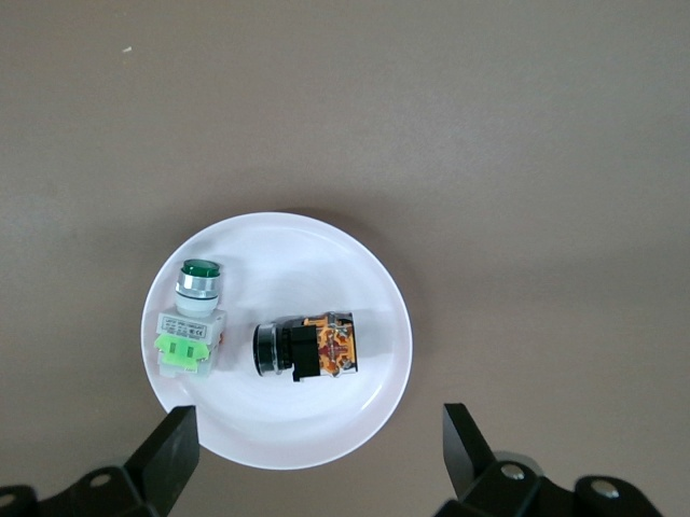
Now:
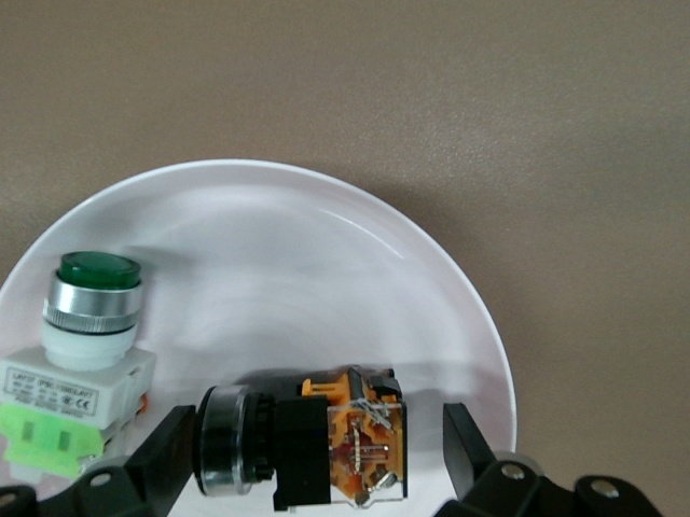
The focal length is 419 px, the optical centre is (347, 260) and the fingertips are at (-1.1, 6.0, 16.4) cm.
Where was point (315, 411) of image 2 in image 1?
[310, 331]
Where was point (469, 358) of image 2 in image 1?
[389, 307]
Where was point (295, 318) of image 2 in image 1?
[299, 287]
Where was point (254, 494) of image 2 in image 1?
[284, 374]
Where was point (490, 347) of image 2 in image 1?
[397, 300]
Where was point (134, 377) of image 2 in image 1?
[219, 321]
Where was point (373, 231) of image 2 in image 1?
[337, 242]
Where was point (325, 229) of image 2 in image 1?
[312, 243]
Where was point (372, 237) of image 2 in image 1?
[336, 245]
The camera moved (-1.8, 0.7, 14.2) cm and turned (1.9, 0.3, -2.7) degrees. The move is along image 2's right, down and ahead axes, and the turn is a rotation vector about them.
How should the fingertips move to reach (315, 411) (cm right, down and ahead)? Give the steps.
In image 1: (310, 331)
Lens distortion: small
With the camera's turn undone = (310, 331) rotated by (-1.9, -0.3, 2.7) degrees = (304, 344)
Disparity in y = 344 - 411 = -67 px
Pixels from centre = 344 - 260 = 84 px
Depth = (focal length · move down - pixels from centre · move ahead) / disparity = (419 · 0.7 - 84 · 14.2) / (-67) = (293.3 - 1192.8) / (-67) = -899.5 / (-67) = 13.4 cm
Right of the camera = (x - centre x) · depth / focal length = (315 - 347) · 13.4 / 419 = -1.0 cm
Down from the camera = (y - centre y) · depth / focal length = (411 - 260) · 13.4 / 419 = 4.8 cm
Offset = (right, down, depth) - fingertips = (-1.0, 4.8, 13.4) - (-1.1, 6.0, 16.4) = (0.1, -1.2, -3.0) cm
Between the fingers? maybe
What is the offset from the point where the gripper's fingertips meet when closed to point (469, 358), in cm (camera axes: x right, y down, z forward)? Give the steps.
In image 1: (389, 307)
Lens distortion: small
With the camera's turn undone = (389, 307) rotated by (-1.9, -0.3, 2.7) degrees = (384, 323)
Disparity in x = 384 - 469 = -85 px
Pixels from centre = 384 - 347 = 37 px
Depth = (focal length · move right - pixels from centre · move ahead) / disparity = (419 · (-1.8) - 37 · 14.2) / (-85) = (-754.2 - 525.4) / (-85) = -1279.6 / (-85) = 15.1 cm
Right of the camera = (x - centre x) · depth / focal length = (469 - 347) · 15.1 / 419 = 4.4 cm
Down from the camera = (y - centre y) · depth / focal length = (358 - 260) · 15.1 / 419 = 3.5 cm
Offset = (right, down, depth) - fingertips = (4.4, 3.5, 15.1) - (-1.1, 6.0, 16.4) = (5.5, -2.5, -1.3) cm
Between the fingers? no
